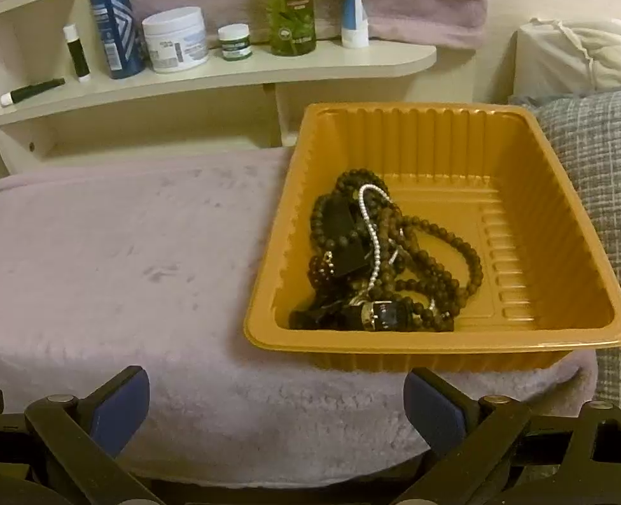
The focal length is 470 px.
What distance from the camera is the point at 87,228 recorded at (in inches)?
16.56

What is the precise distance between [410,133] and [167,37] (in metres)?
0.253

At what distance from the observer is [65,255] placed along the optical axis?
39.4 centimetres

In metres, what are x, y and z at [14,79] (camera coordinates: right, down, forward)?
(-0.365, -0.219, 0.482)

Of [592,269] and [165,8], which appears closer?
[592,269]

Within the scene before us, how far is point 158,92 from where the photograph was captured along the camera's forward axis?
438 mm

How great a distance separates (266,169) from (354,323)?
0.257 meters

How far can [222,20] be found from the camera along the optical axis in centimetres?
46.1

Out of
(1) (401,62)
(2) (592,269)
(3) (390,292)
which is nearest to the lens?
(2) (592,269)

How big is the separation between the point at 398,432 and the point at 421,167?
0.240 metres

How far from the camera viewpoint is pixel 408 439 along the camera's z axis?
331 millimetres

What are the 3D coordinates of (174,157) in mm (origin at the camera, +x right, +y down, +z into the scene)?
(-148, -104, 497)

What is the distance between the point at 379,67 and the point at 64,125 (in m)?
0.421

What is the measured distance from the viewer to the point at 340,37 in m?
0.478

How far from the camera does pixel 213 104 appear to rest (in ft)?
1.785

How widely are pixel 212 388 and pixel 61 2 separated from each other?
47.1 cm

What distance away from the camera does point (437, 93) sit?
528mm

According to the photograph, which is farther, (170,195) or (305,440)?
(170,195)

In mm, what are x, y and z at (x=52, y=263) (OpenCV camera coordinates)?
(-233, 9, 385)

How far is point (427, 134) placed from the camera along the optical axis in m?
0.419

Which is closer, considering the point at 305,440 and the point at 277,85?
the point at 305,440

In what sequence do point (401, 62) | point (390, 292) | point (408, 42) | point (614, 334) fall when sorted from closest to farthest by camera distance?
point (614, 334), point (390, 292), point (401, 62), point (408, 42)

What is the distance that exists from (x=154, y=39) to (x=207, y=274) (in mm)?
250
